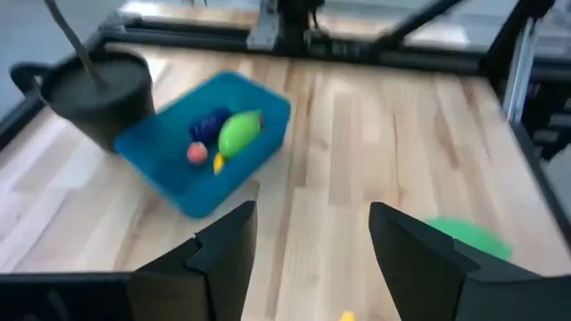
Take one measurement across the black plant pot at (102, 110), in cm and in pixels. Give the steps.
Real size ≈ 12.6 cm
Edge pixels: (71, 121), (138, 56)
Apparent size = √((138 - 71)² + (121 - 56)²) = 93 px
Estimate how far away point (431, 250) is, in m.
0.068
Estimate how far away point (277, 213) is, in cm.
39.5
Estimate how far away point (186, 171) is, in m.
0.428
